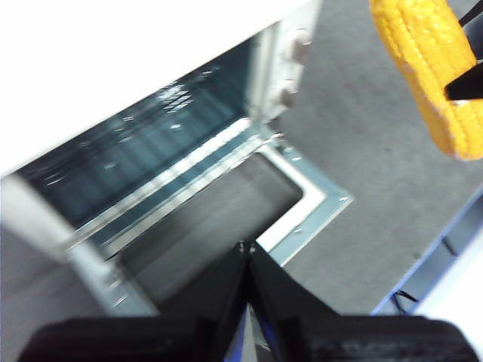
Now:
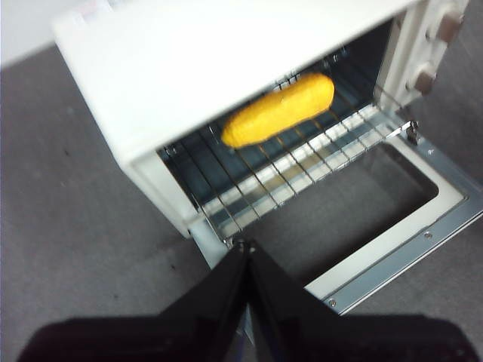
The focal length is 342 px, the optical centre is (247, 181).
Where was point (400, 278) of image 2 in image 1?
hidden
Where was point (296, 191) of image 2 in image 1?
[180, 204]
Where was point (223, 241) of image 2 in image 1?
[107, 261]
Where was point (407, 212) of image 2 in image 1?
[282, 213]
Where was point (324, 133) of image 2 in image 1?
[203, 146]
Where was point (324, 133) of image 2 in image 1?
[203, 145]
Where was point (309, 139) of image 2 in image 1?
[189, 153]
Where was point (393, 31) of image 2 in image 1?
[253, 51]
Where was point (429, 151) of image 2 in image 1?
[296, 159]
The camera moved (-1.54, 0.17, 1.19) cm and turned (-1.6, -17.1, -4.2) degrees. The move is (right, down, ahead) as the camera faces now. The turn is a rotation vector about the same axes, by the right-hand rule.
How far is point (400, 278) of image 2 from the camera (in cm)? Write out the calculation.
In image 1: hidden, so can't triangulate
Depth by eye ~ 37.3 cm
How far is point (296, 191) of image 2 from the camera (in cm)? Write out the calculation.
In image 1: (180, 204)
Lens distortion: small
With the camera's turn undone = (180, 204) rotated by (1.6, 17.1, 4.2) degrees = (282, 193)
Disparity in x = 282 - 296 = -14 px
Pixels from centre = 282 - 247 = 35 px
Depth = (focal length * move right - pixels from centre * move ahead) / disparity = (342 * (-1.54) - 35 * 1.19) / (-14) = (-526.68 - 41.65) / (-14) = -568.33 / (-14) = 40.6 cm
